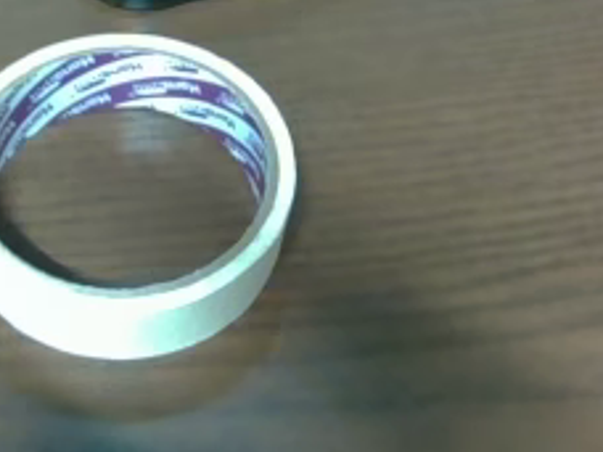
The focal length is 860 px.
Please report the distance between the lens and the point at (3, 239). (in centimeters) ~22.3cm
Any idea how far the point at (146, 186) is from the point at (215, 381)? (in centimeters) ~6.1cm
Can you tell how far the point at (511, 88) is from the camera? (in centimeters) ~28.0cm
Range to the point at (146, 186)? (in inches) ~9.4in
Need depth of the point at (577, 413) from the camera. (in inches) ~8.8in
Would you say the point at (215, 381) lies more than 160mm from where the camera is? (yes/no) yes
